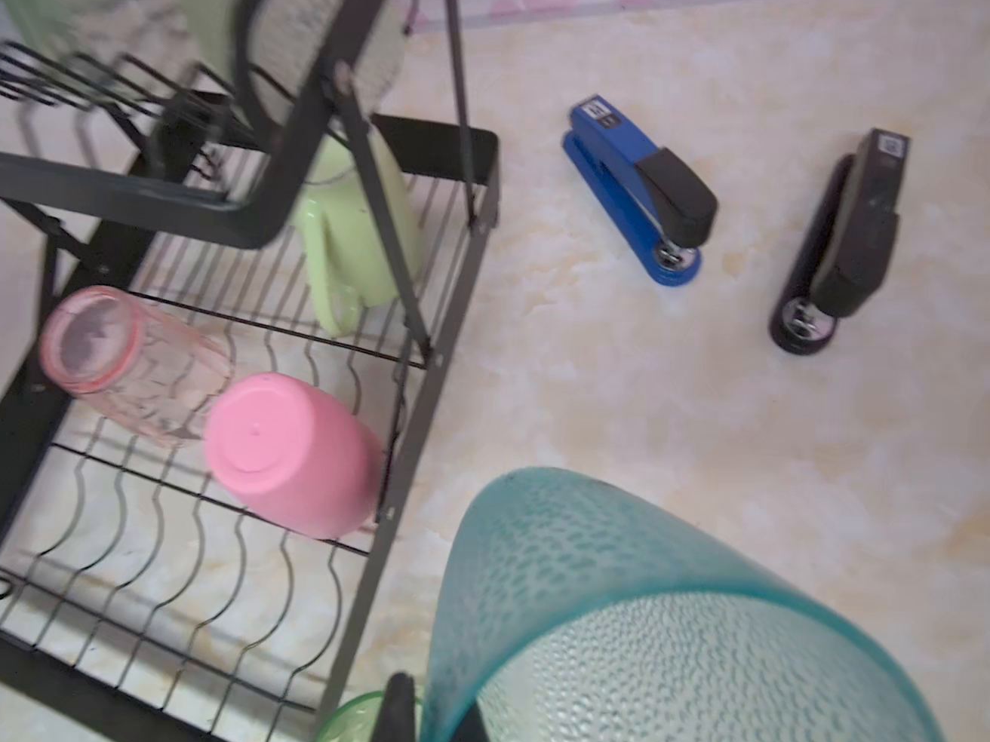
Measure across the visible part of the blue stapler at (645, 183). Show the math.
Actual span ~ 6.1 cm
Edge pixels: (607, 210), (680, 160)
Span in pixels = sqrt((680 - 607)**2 + (210 - 160)**2) = 88 px
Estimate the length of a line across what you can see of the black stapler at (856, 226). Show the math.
Actual span ~ 14.8 cm
Edge pixels: (802, 354), (897, 134)
Span in pixels = sqrt((897 - 802)**2 + (354 - 134)**2) = 240 px
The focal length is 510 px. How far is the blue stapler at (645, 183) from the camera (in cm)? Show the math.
Depth = focal length * actual span / span in pixels = 510 * 6.1 / 88 = 35.4 cm
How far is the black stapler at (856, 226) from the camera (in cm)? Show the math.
Depth = focal length * actual span / span in pixels = 510 * 14.8 / 240 = 31.4 cm
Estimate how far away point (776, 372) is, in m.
0.34
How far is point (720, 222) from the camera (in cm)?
37.6
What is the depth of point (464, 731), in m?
0.08
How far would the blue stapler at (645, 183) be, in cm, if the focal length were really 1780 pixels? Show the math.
Depth = focal length * actual span / span in pixels = 1780 * 6.1 / 88 = 123.4 cm
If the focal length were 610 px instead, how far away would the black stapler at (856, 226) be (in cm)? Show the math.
Depth = focal length * actual span / span in pixels = 610 * 14.8 / 240 = 37.6 cm
